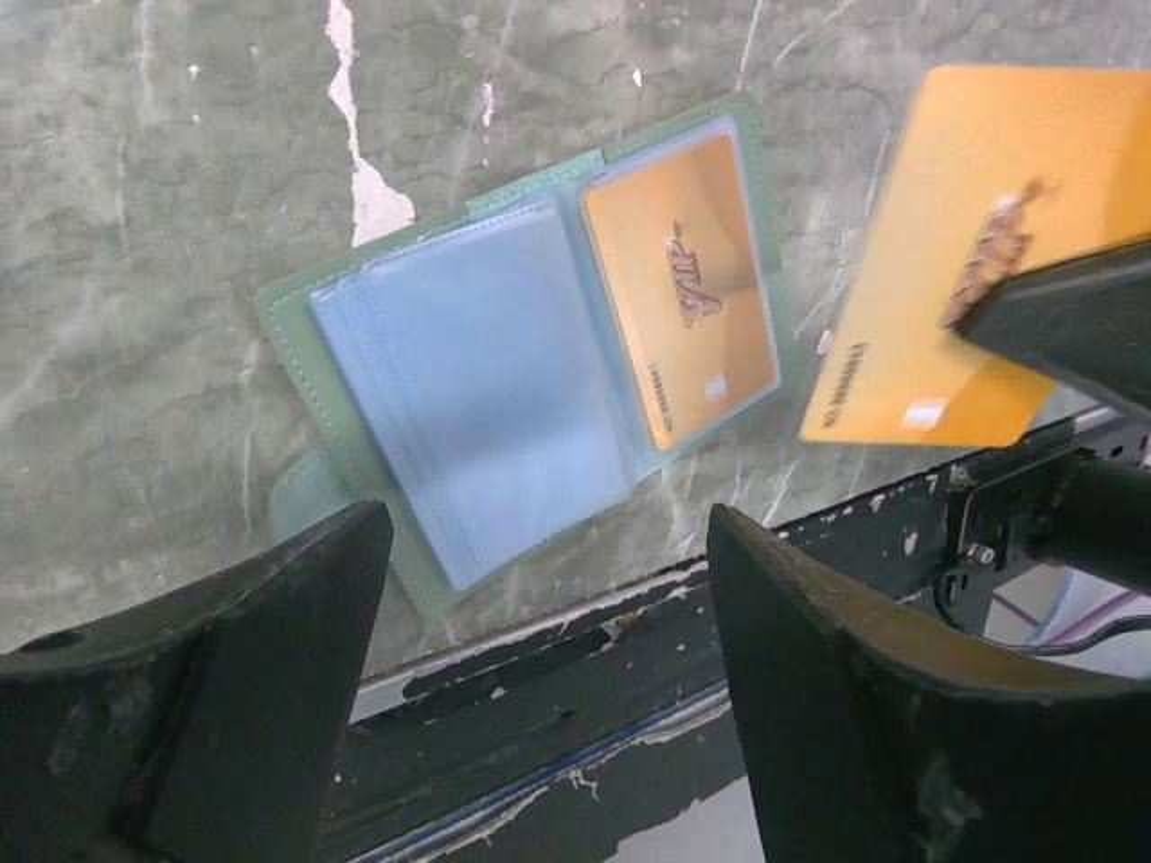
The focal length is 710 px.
Asked to hand over the left-hand one of the two as seen in the picture, which would you give, the orange credit card seen at x=1020, y=171 or the thin credit card seen at x=669, y=220?
(1) the orange credit card
(2) the thin credit card
(2) the thin credit card
Hauling the thin credit card seen at x=669, y=220 over to the orange credit card seen at x=1020, y=171, which side of the thin credit card seen at x=669, y=220 is the leading side, right or left?
(1) left
(2) right
(2) right
If a background remover erased everything farther away than the nearer of the orange credit card seen at x=1020, y=171 and the thin credit card seen at x=669, y=220, would the orange credit card seen at x=1020, y=171 be erased?
(1) yes
(2) no
(2) no
